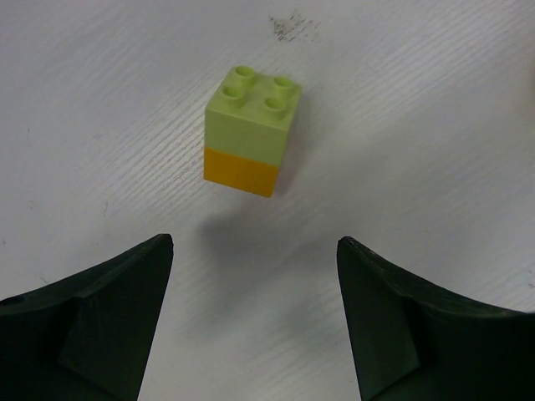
<question>will need to grip the green brick at pixel (249, 113), how wide is it</question>
<answer>The true width of the green brick at pixel (249, 113) is 3.1 centimeters.</answer>
<question>Quick question, how long is the orange brick at pixel (240, 173)?</question>
<answer>The actual length of the orange brick at pixel (240, 173) is close to 3.1 centimeters.</answer>
<question>what depth is the green brick at pixel (249, 113) at</question>
<answer>The z-distance from the camera to the green brick at pixel (249, 113) is 12.0 centimeters.</answer>
